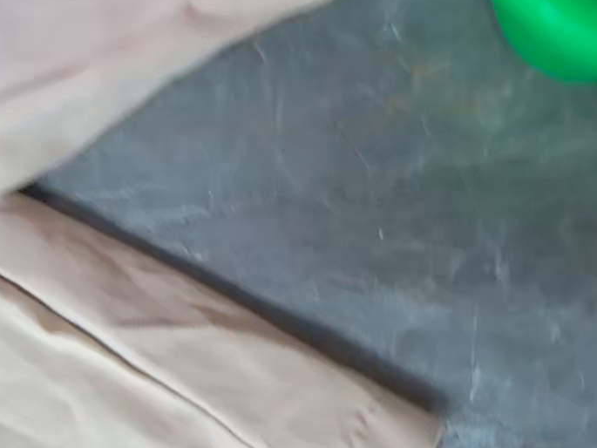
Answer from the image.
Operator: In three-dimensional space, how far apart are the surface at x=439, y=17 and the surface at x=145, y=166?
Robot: 0.137 meters.
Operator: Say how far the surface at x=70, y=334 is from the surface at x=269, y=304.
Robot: 0.078 meters.
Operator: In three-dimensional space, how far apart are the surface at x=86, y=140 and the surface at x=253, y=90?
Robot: 0.072 meters.
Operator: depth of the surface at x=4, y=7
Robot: 0.262 meters.
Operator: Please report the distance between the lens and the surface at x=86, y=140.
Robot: 0.250 meters.
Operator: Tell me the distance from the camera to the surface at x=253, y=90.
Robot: 0.247 meters.
